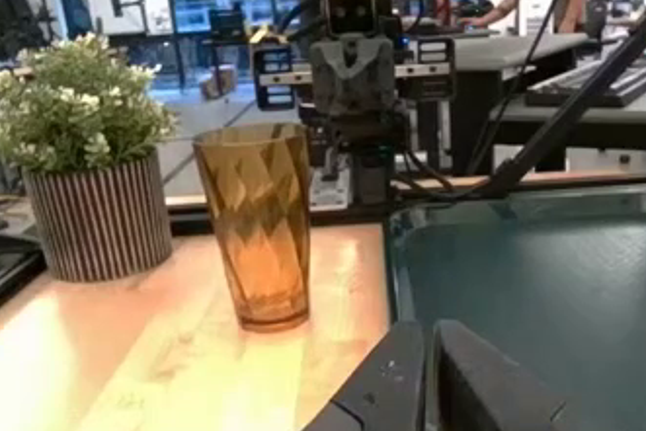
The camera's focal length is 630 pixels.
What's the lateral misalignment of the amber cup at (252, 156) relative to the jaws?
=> 96 mm left
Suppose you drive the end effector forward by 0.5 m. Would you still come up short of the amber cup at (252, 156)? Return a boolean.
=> false
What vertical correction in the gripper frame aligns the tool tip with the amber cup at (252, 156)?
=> 38 mm down
